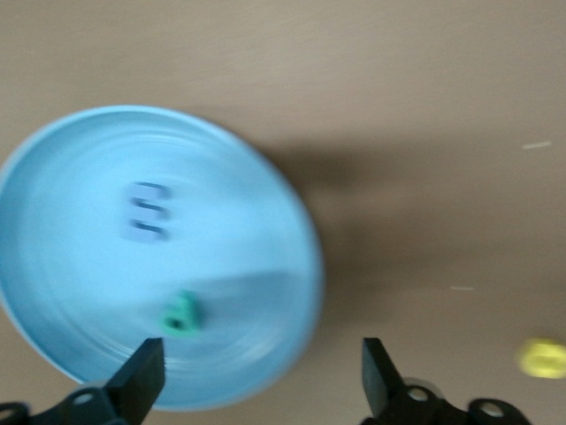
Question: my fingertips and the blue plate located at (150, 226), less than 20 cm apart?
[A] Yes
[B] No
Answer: [A]

